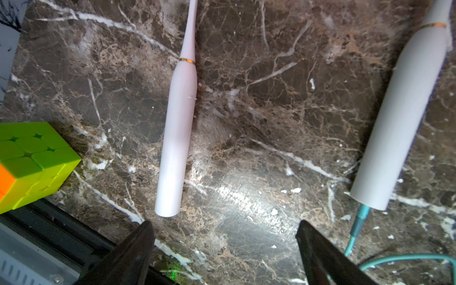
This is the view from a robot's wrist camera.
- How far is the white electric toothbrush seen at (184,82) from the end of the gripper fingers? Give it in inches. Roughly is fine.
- The white electric toothbrush seen at (184,82) is 4 in away.
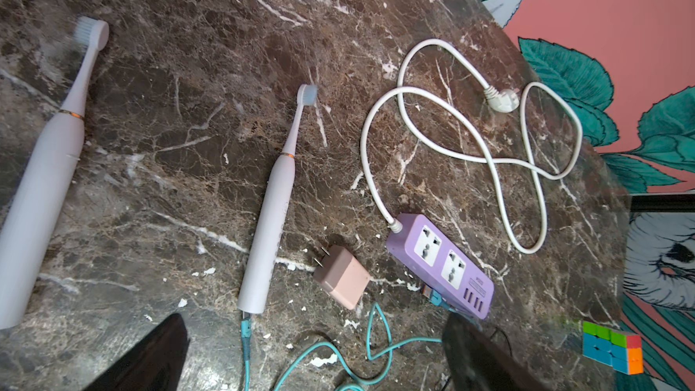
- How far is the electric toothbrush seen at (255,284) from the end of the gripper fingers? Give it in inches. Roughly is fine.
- The electric toothbrush seen at (255,284) is 6 in away.
